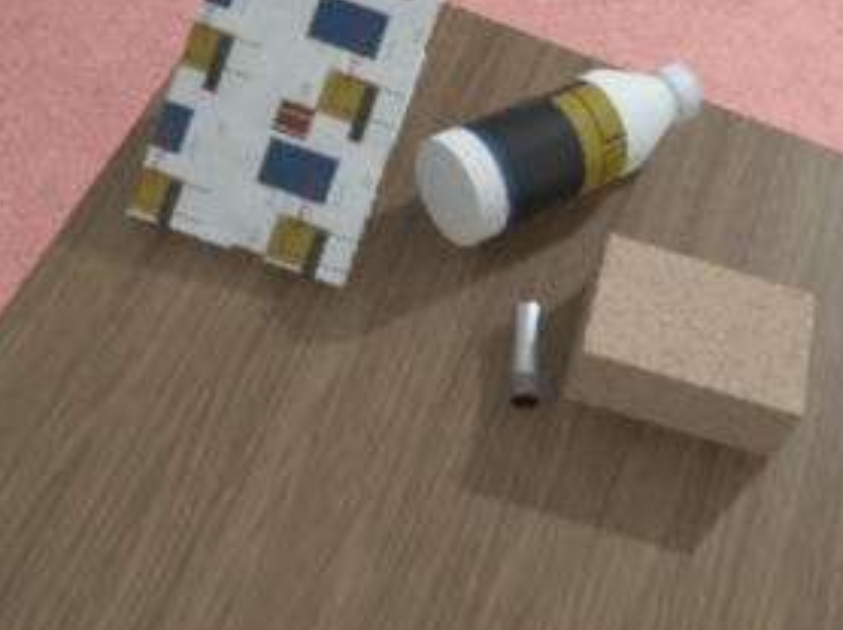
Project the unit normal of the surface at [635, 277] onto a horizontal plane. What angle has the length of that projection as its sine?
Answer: 0 degrees
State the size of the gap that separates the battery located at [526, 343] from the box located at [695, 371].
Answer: 1.1 centimeters
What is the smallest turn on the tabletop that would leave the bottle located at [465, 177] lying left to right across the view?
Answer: 34 degrees
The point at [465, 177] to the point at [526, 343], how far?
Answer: 8.0 centimeters
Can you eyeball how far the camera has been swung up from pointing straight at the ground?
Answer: 36 degrees
